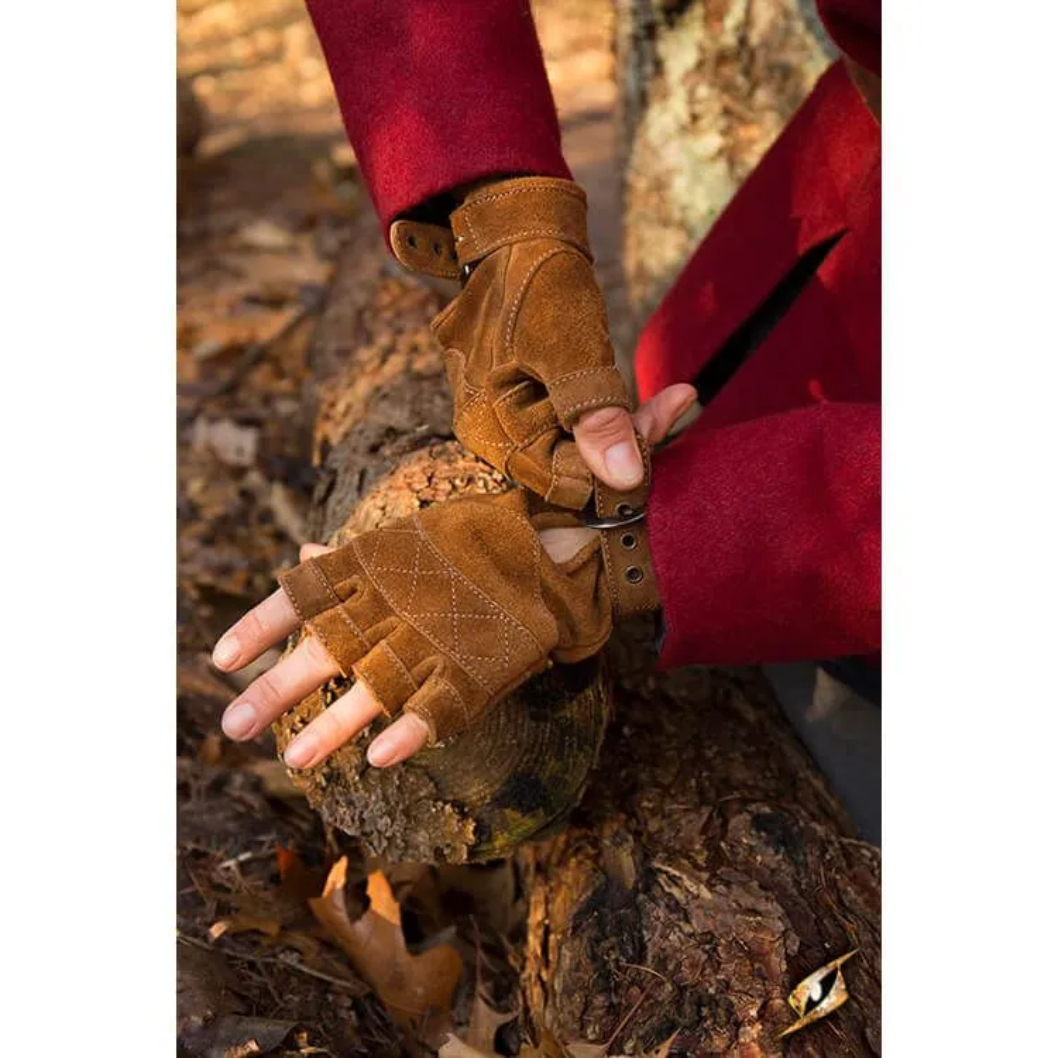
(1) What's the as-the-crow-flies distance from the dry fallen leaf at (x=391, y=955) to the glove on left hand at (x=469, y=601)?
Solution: Approximately 0.238 m.
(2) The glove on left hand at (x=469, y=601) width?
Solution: Approximately 0.093 m.
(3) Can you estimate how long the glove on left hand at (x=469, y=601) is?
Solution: Approximately 0.155 m.
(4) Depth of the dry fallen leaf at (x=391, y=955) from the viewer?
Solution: Approximately 0.935 m.
